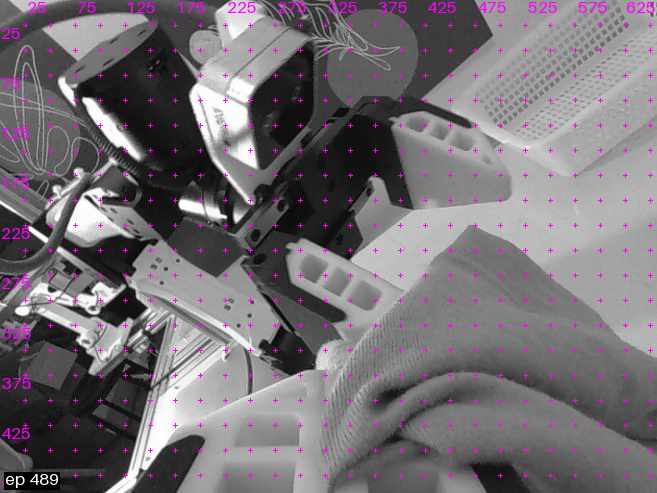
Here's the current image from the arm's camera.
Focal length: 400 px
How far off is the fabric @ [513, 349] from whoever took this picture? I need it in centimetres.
Roughly 7.7cm
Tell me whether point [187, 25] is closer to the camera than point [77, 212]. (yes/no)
No
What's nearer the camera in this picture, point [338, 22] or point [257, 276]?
Point [257, 276]
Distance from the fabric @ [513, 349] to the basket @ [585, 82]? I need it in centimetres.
Roughly 73.6cm
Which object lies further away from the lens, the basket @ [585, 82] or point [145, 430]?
Point [145, 430]
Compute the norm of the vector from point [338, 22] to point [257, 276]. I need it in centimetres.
Roughly 60.9cm
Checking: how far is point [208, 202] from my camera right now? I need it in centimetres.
Roughly 23.0cm
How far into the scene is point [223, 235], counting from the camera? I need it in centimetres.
Roughly 79.1cm
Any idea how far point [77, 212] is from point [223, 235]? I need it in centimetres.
Roughly 41.7cm
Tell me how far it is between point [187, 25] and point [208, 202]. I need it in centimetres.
Roughly 51.7cm
